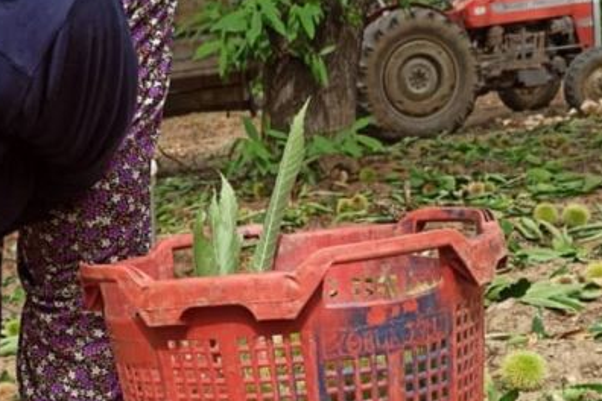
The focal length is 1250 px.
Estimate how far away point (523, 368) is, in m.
2.23
